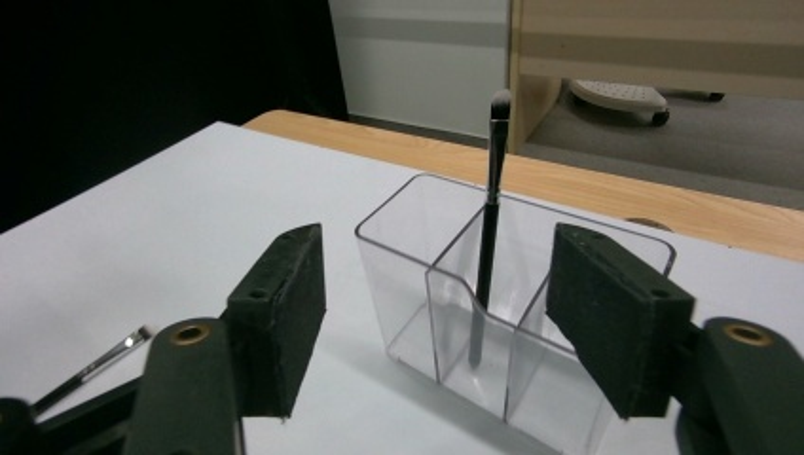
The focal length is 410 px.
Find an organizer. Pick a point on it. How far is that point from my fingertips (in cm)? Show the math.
Where the fingertips would meet: pixel (433, 258), depth ≈ 11.2 cm
Organizer: pixel (528, 383), depth ≈ 18.1 cm
Forward = object depth − fingertip depth = 18.1 − 11.2 = 6.9 cm
Right of the fingertips ≈ 4.8 cm
Down from the fingertips ≈ 6.1 cm
Straight-line distance = √(forward² + right² + down²) = √(6.9² + 4.8² + 6.1²) = 10.4 cm
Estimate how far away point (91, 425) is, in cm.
5.9
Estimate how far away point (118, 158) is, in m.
1.208
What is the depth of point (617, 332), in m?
0.078
